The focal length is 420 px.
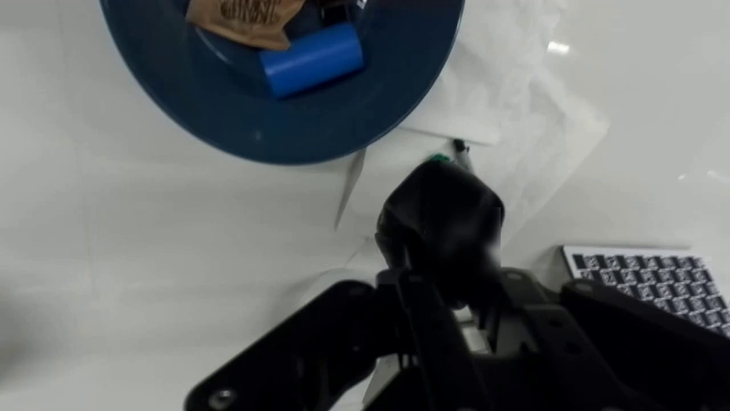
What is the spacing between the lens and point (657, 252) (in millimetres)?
562

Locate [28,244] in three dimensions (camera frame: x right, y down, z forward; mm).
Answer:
(-240, 26, 297)

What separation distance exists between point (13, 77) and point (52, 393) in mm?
304

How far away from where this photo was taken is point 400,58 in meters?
0.27

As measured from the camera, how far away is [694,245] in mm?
616

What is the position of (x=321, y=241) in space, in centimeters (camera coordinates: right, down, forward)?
(-4.2, 3.1, 38.5)

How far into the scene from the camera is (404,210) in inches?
6.19

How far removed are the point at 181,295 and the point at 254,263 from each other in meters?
0.07

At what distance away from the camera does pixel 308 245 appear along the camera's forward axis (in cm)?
38.3

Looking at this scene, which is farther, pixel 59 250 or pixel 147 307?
pixel 147 307

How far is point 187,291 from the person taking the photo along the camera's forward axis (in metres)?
0.37

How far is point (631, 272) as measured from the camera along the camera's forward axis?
0.52m

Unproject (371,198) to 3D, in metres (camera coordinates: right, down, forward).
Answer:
(0.004, -0.008, 0.368)

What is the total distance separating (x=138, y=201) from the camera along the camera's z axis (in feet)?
1.00

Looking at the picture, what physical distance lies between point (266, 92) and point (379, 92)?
0.07 meters

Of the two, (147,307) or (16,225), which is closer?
(16,225)

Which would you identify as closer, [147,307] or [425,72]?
[425,72]

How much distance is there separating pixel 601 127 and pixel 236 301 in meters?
0.39

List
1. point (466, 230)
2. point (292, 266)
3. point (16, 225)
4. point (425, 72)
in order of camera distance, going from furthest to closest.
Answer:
point (292, 266) > point (16, 225) > point (425, 72) > point (466, 230)

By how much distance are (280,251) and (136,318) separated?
139mm

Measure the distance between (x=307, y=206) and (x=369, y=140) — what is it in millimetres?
115

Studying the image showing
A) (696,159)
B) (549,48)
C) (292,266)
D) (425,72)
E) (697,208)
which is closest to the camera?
(425,72)

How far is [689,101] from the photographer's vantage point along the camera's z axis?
0.43 meters
